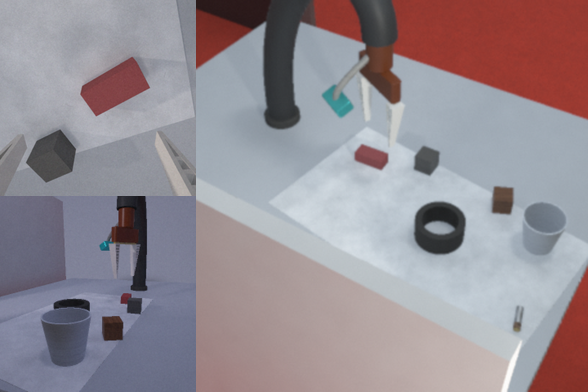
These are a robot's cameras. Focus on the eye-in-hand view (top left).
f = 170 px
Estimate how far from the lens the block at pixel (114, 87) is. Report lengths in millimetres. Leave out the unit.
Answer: 193
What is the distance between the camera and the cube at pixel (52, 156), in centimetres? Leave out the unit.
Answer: 21.7
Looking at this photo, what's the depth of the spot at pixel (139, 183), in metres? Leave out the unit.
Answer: 0.301
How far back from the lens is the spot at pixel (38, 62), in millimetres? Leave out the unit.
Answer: 209
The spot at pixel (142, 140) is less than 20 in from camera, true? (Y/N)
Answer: Y.
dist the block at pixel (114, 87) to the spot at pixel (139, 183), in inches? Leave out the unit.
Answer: 7.9
